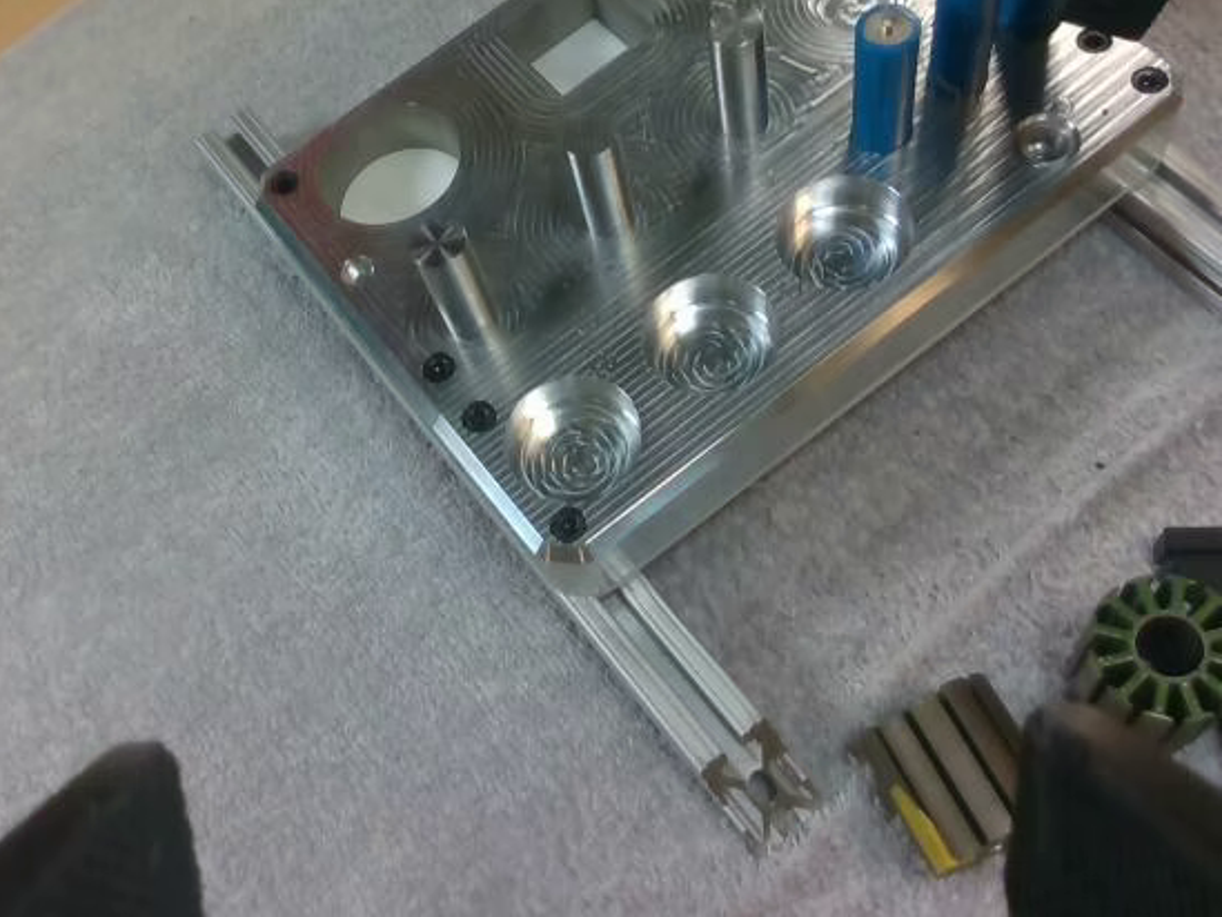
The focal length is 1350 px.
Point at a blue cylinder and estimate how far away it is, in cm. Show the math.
Location: (889, 32)
Endpoints: (856, 78), (916, 80)
Size in pixels = sqrt((916 - 856)^2 + (80 - 78)^2) = 60 px
Actual size: about 1.7 cm
Distance = focal length * actual size / size in pixels = 1350 * 1.7 / 60 = 38.2 cm
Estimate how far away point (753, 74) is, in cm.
41.3
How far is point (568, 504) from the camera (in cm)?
38.9
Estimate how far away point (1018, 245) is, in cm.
41.2
